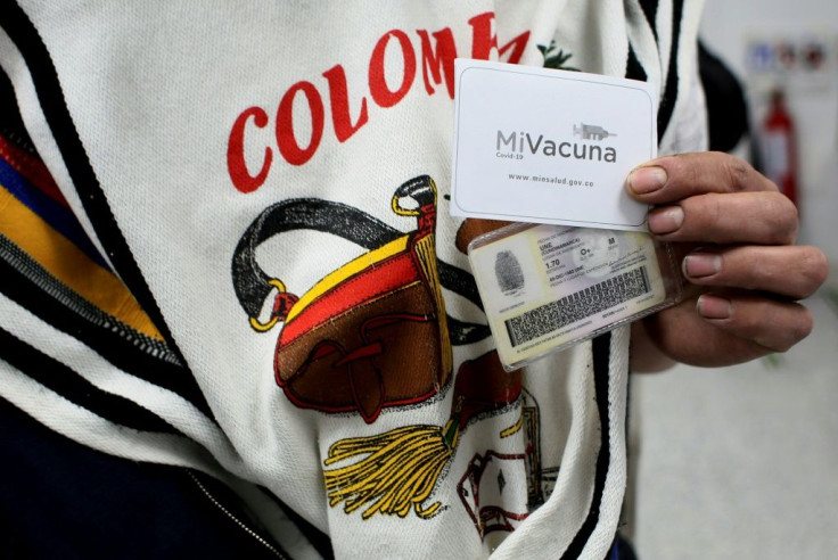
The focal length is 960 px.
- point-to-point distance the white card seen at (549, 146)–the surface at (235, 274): 15.5 cm.
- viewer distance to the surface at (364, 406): 44.6 cm.
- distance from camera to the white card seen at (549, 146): 42.3 cm.
